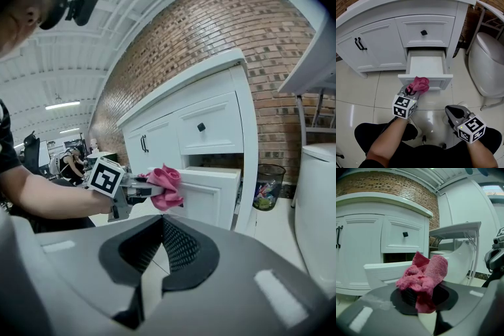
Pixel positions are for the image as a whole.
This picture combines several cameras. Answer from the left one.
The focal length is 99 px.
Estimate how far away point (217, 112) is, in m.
0.321
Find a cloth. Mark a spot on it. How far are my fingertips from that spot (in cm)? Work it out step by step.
Where the fingertips would meet: pixel (156, 213), depth ≈ 10.7 cm
Cloth: pixel (164, 186), depth ≈ 25.3 cm
Ahead = object depth - fingertip depth = 25.3 - 10.7 = 14.6 cm
Right of the fingertips ≈ 1.2 cm
Down from the fingertips ≈ -0.3 cm
Total distance = √(ahead² + right² + down²) = √(14.6² + 1.2² + (-0.3)²) = 14.7 cm
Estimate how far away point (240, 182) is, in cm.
33.7
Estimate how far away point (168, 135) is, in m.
0.532
